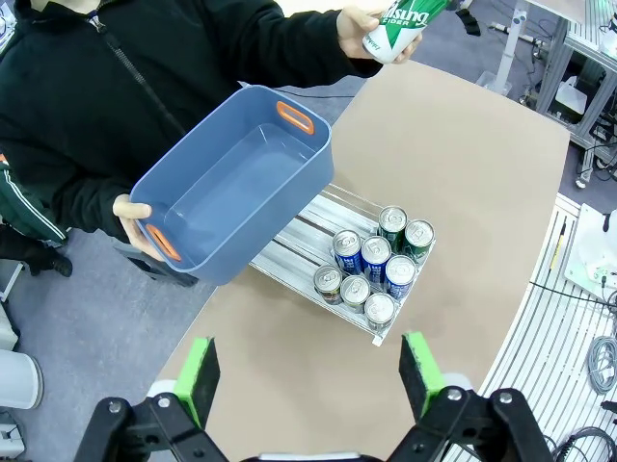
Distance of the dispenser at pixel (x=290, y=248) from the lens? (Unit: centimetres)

From where the picture was taken, the dispenser at pixel (x=290, y=248) is about 76.4 centimetres away.

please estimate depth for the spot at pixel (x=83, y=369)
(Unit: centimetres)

In this image, the depth of the spot at pixel (x=83, y=369) is roughly 165.3 centimetres.

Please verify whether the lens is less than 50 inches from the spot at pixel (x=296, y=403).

Yes.

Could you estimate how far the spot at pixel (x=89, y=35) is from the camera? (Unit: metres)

The spot at pixel (x=89, y=35) lies at roughly 0.438 metres from the camera.

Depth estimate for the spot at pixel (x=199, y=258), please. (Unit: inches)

Along the camera's viewing axis, the spot at pixel (x=199, y=258) is 20.1 inches out.

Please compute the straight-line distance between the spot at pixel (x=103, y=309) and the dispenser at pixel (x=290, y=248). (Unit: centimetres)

The vector from the spot at pixel (x=103, y=309) to the dispenser at pixel (x=290, y=248) has a length of 162.8 centimetres.

